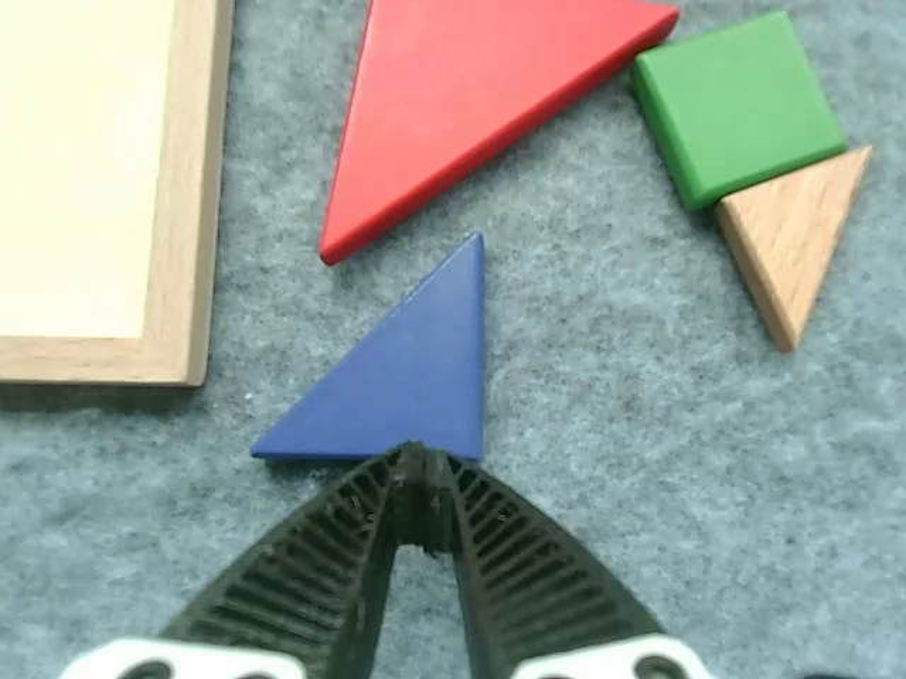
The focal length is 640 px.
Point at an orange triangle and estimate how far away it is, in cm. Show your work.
Location: (782, 222)
Opposite edges: (718, 208), (832, 251)
Size in the image = sqrt((832 - 718)**2 + (251 - 208)**2) = 122 px
Actual size ~ 2.4 cm
Distance from the camera = focal length * actual size / size in the image = 640 * 2.4 / 122 = 12.6 cm
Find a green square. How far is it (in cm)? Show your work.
Location: (738, 112)
Opposite edges: (656, 137), (814, 73)
Size in the image = sqrt((814 - 656)**2 + (137 - 73)**2) = 170 px
Actual size ~ 3.6 cm
Distance from the camera = focal length * actual size / size in the image = 640 * 3.6 / 170 = 13.6 cm
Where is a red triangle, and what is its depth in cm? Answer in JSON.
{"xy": [460, 77], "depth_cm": 13.4}
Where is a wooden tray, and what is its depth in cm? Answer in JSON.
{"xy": [115, 85], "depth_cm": 14.3}
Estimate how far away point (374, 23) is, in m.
0.136
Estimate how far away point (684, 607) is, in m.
0.129
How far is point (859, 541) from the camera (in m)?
0.130
